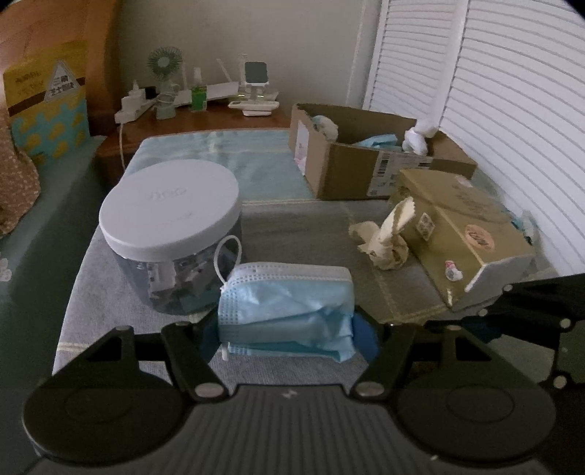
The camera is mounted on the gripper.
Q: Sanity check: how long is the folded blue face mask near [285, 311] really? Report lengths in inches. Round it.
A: Roughly 3 inches at its longest.
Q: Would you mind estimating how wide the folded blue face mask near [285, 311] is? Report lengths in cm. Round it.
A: I'd estimate 5 centimeters.
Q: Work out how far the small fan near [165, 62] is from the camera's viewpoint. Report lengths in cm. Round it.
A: The small fan near [165, 62] sits about 54 centimeters away.
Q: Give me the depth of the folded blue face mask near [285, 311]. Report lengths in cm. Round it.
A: That's 13 centimeters.
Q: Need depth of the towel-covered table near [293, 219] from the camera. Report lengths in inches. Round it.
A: The depth is 10 inches.
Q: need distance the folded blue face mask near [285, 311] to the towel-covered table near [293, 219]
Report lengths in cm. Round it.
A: The distance is about 15 centimeters.
